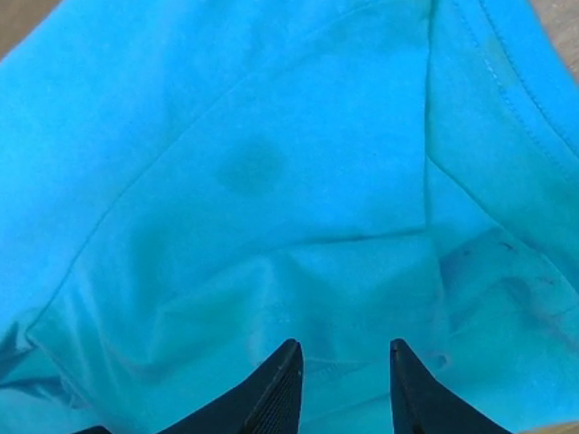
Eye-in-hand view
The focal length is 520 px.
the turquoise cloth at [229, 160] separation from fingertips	9.4 centimetres
